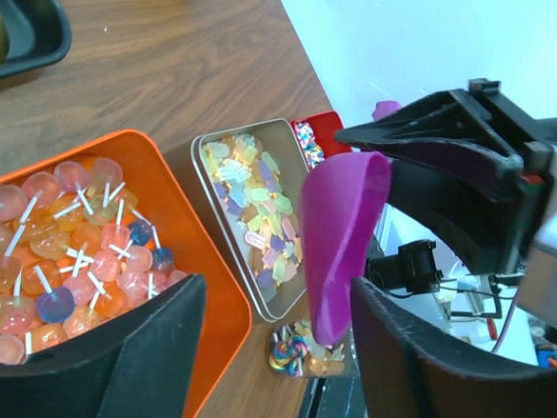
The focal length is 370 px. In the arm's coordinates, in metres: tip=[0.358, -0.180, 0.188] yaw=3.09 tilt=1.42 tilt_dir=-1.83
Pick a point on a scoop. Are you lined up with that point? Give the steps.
Scoop: at (341, 238)
Going straight down, the gripper lands at: (66, 329)
Gap right in the image: about 0.022 m
Gap up in the image: about 0.022 m
Image right, in the arm's axes = (cos(yaw), sin(yaw)) = (cos(3.09), sin(3.09)) = (-0.999, 0.052)
Image up, in the arm's axes = (-sin(yaw), cos(yaw)) = (-0.052, -0.999)
Move = gap right * image right + gap up * image up = 0.022 * (-0.999, 0.052) + 0.022 * (-0.052, -0.999) = (-0.023, -0.021) m
Goal = tip + move = (0.358, -0.180) + (-0.023, -0.021) = (0.335, -0.201) m
Distance to move = sqrt((-0.023)^2 + (-0.021)^2) = 0.031 m
Lined up (within 0.02 m)? 0.031 >= 0.02, so no
